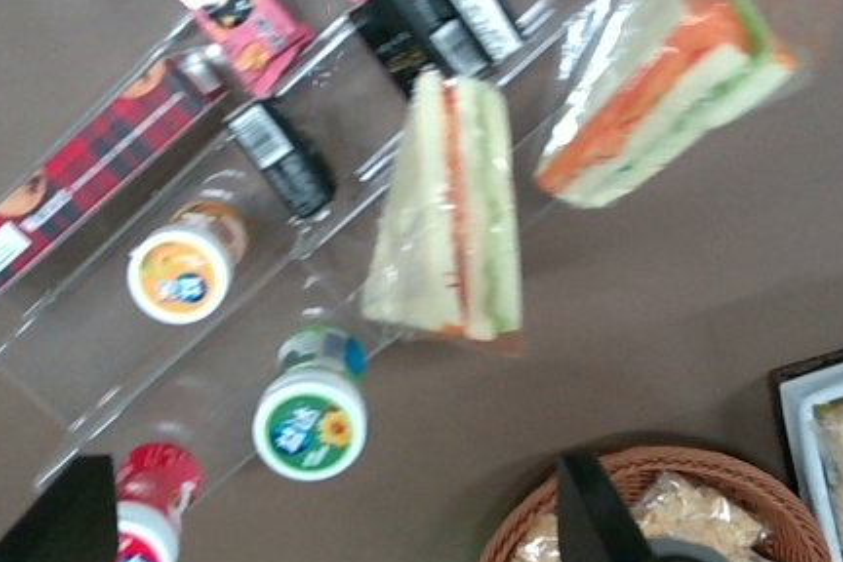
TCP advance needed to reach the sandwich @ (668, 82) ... 19.6cm
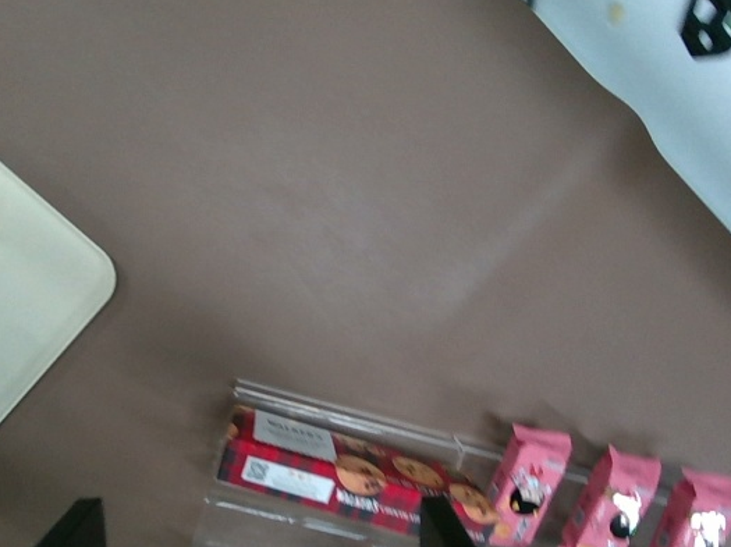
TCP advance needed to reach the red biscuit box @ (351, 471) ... 26.9cm
